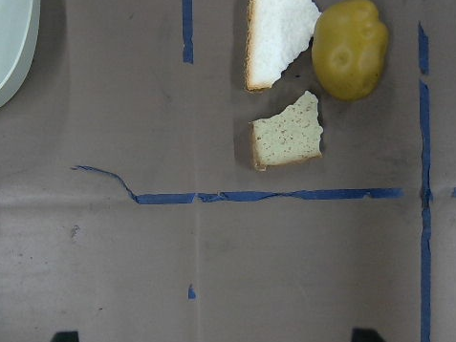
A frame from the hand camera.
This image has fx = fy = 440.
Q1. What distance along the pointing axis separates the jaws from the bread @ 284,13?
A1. Approximately 28.7 centimetres

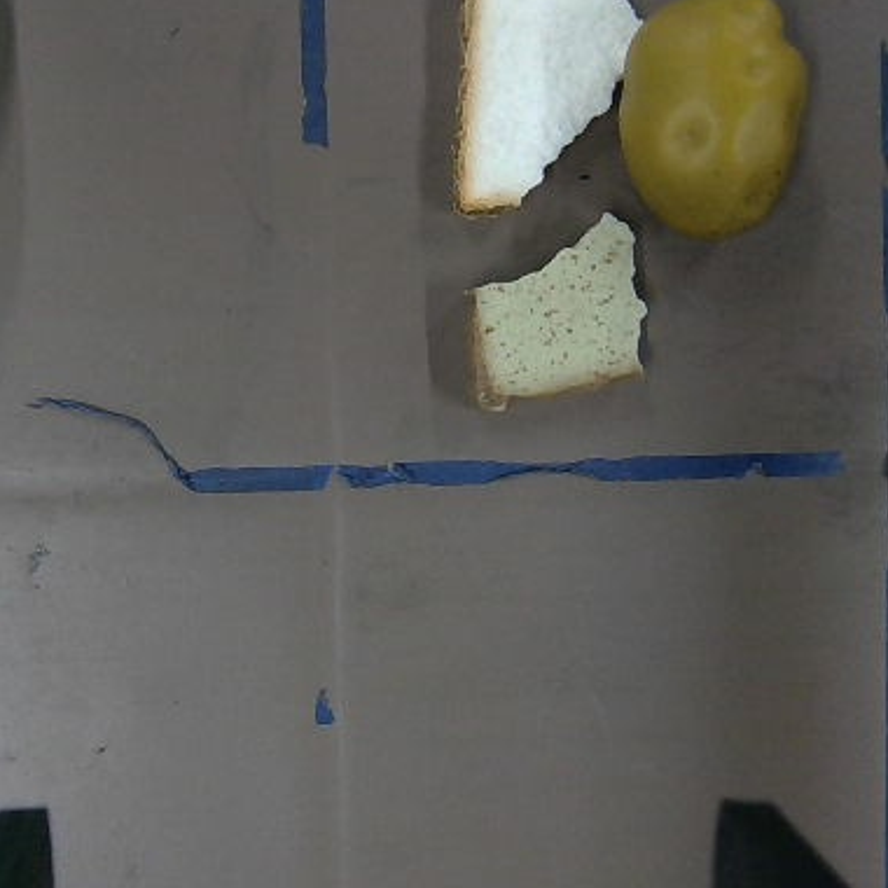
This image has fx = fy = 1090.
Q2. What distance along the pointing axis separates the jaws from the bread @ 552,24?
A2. Approximately 28.5 centimetres

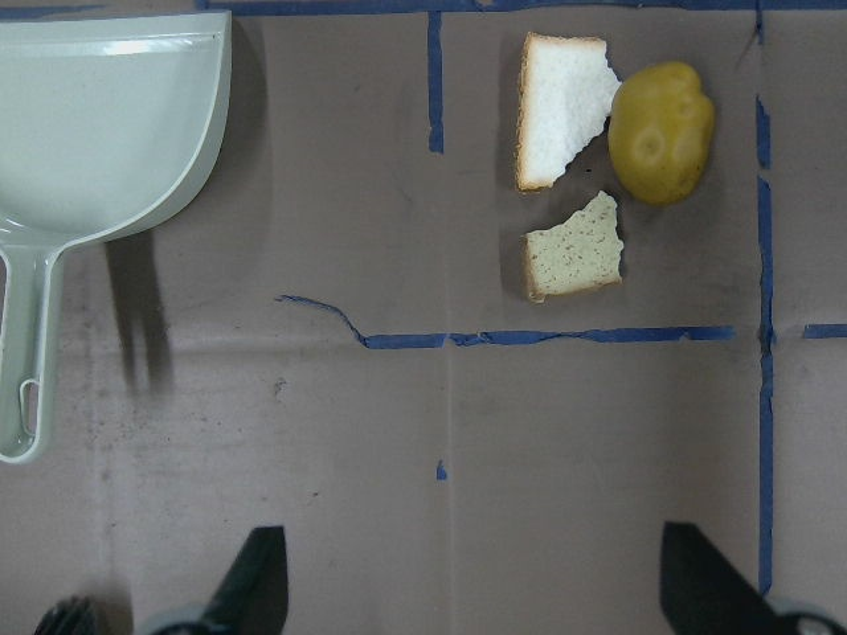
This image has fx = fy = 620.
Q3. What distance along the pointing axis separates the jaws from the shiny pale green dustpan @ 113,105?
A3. Approximately 29.3 centimetres

